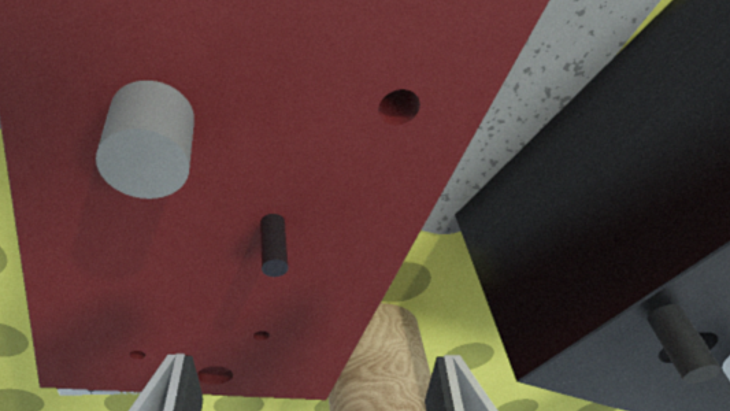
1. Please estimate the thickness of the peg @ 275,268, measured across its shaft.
0.6 cm
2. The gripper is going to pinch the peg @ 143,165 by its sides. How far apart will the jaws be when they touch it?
1.7 cm
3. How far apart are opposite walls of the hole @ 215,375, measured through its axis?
1.2 cm
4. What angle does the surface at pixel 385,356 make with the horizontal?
90°
